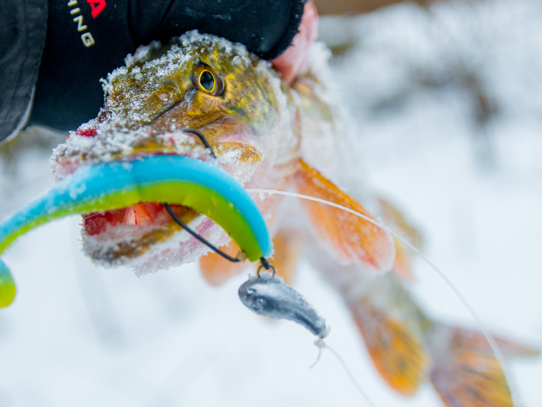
Between the fishing hook near (213,247) and the curly tail lure near (118,194), the one that lies farther from the camera is the fishing hook.
The fishing hook near (213,247) and the curly tail lure near (118,194) are 3.6cm apart.
